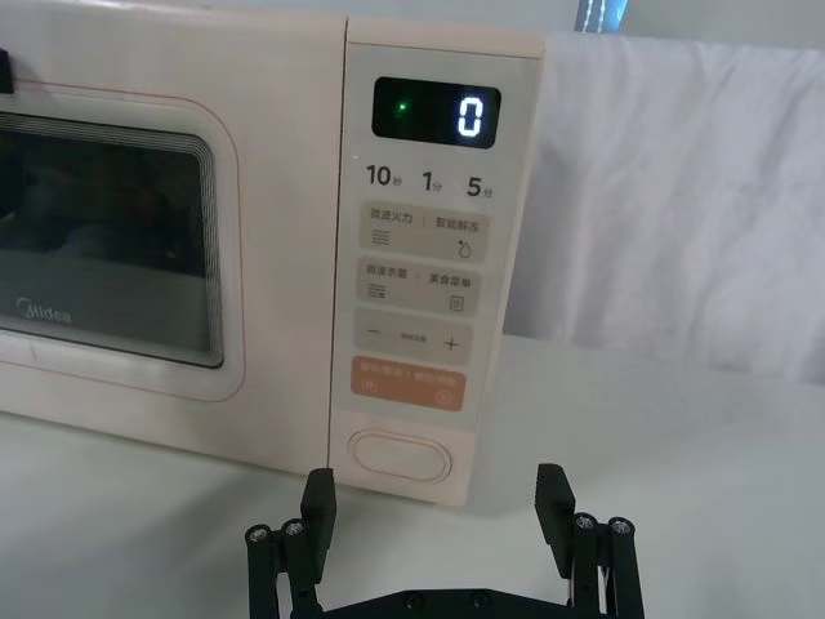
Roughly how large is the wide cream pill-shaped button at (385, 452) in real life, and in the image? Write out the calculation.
Real size ≈ 5.7 cm
Endpoints: (349, 445), (450, 466)
Size in the image = √((450 - 349)² + (466 - 445)²) = 103 px
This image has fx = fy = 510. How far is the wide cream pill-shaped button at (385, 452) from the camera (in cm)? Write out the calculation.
Depth = focal length × real size / size in the image = 510 × 5.7 / 103 = 28.2 cm
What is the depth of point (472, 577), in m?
0.265
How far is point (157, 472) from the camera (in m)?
0.303
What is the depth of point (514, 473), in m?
0.341
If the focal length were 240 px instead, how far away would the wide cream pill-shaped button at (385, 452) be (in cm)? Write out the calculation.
Depth = focal length × real size / size in the image = 240 × 5.7 / 103 = 13.3 cm
